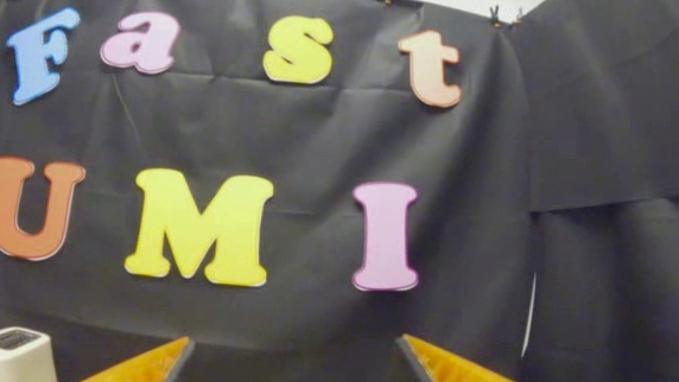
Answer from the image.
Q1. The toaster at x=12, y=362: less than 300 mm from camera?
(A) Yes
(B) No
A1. B

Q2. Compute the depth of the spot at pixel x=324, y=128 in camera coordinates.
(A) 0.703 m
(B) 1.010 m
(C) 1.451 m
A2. B

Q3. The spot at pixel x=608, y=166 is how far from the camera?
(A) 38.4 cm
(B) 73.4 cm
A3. B

